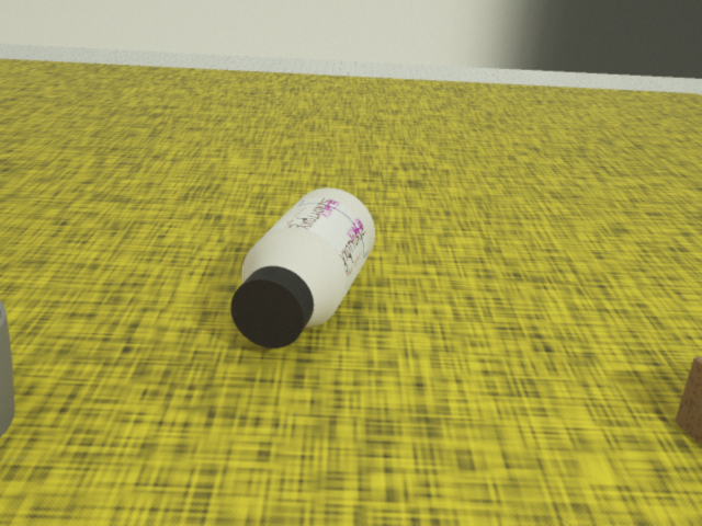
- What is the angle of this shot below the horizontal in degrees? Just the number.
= 25
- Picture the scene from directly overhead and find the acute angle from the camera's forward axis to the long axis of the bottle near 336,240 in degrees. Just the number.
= 13
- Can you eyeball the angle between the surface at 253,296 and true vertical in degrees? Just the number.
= 0
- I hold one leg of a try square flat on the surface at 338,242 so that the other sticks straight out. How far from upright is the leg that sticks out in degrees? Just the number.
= 47
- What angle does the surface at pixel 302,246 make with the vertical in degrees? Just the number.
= 59
